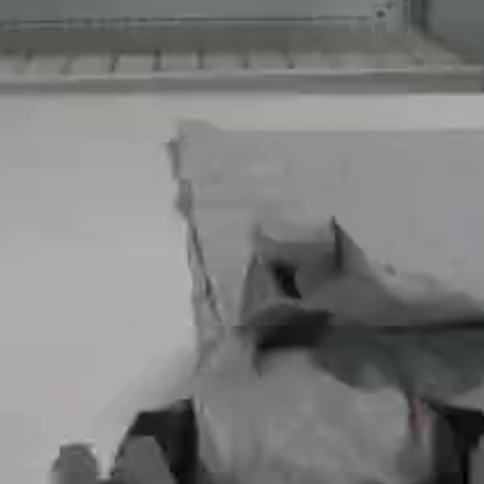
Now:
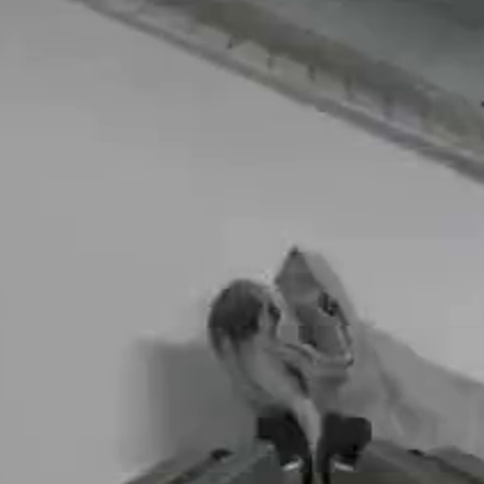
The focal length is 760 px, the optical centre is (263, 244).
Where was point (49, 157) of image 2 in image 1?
out of view
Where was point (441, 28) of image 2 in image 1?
out of view
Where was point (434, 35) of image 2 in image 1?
out of view
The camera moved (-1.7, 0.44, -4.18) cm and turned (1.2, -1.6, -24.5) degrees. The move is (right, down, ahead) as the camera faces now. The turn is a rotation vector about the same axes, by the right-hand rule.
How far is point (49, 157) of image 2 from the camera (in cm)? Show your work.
Match in image 1: out of view, so can't triangulate
Depth by eye ≈ 37.8 cm
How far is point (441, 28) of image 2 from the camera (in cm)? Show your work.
Match in image 1: out of view, so can't triangulate
Depth by eye ≈ 130.3 cm
